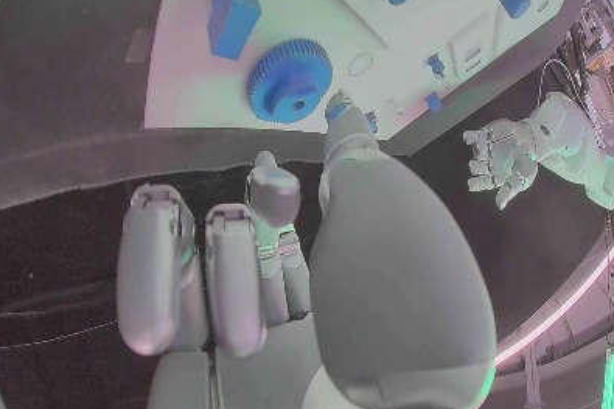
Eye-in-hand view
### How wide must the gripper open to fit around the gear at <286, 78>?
I'd estimate 5.8 cm.

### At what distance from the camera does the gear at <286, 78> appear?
About 12.4 cm from the camera.

